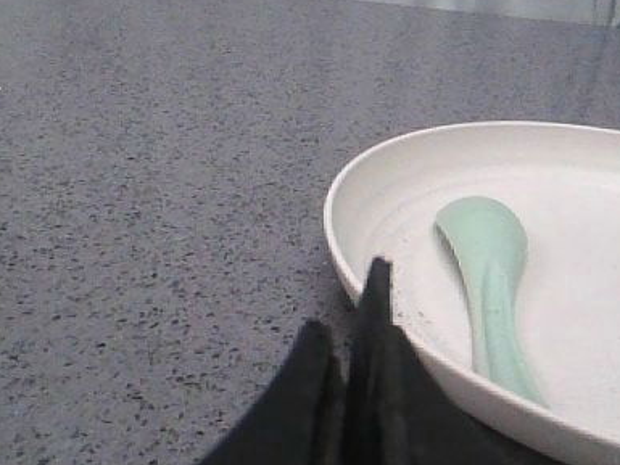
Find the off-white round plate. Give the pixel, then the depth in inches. (x=601, y=172), 14 inches
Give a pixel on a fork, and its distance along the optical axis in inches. fork not visible
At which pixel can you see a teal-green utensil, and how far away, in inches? (x=488, y=275), 11 inches
